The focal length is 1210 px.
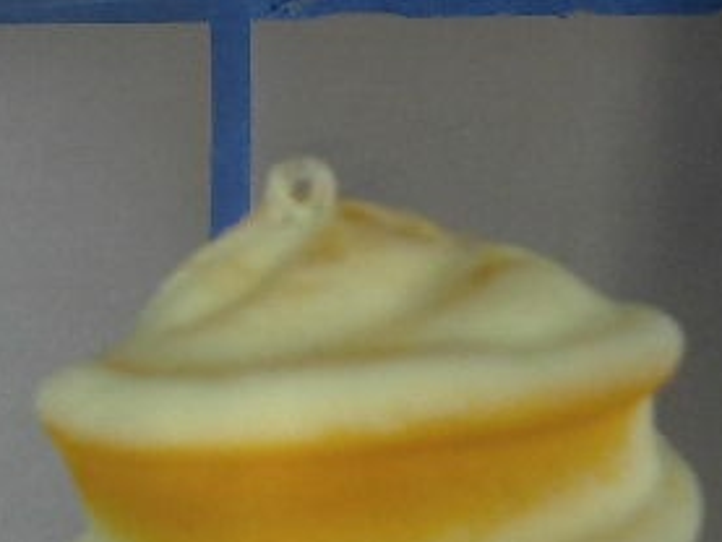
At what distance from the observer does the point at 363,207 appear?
0.309 meters

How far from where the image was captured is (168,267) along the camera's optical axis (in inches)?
12.36

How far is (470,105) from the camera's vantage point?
0.310 metres

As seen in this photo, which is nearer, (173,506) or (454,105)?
(173,506)

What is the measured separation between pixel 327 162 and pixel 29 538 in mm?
133

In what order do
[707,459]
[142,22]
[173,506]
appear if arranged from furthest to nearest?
1. [707,459]
2. [142,22]
3. [173,506]

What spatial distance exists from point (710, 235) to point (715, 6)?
5.8 cm

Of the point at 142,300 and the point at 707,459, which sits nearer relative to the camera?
the point at 142,300

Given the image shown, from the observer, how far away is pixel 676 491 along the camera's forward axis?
0.615 ft

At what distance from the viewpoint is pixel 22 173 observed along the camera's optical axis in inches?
12.02

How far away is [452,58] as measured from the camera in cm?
30.7

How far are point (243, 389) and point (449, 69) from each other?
219mm

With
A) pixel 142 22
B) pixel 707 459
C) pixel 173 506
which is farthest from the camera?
pixel 707 459

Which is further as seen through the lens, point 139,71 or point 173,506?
point 139,71

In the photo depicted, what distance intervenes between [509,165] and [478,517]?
0.226 m

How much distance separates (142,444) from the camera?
98 mm

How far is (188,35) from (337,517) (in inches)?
8.88

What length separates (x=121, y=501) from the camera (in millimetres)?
98

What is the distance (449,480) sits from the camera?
95mm

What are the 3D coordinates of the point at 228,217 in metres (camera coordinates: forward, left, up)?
(0.312, 0.034, 0.014)

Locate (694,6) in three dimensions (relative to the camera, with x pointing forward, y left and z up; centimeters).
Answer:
(30.8, -8.2, 6.5)

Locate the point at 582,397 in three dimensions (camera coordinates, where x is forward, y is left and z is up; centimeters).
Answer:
(15.5, -2.8, -1.6)
